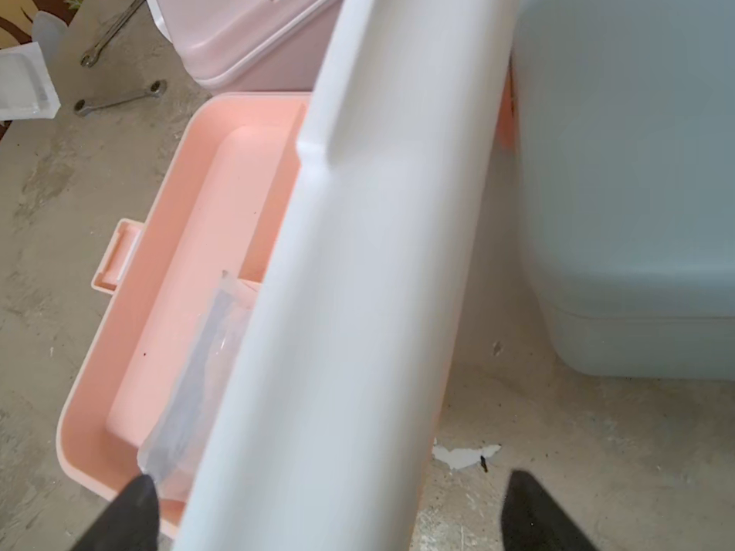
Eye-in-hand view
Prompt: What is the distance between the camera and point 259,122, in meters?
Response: 0.323 m

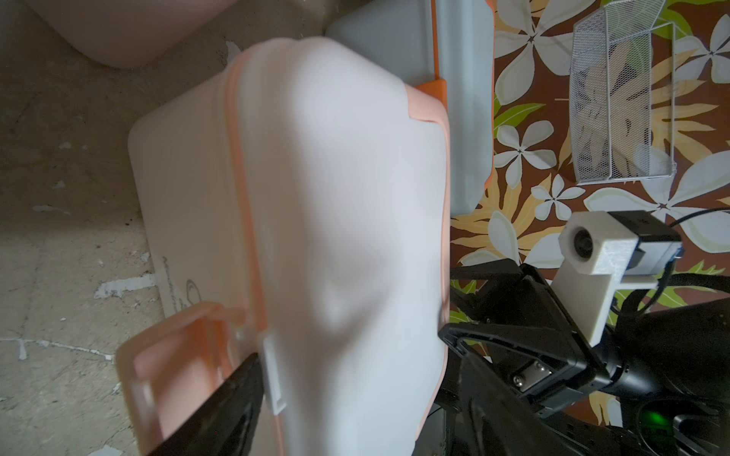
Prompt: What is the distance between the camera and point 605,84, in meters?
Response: 0.518 m

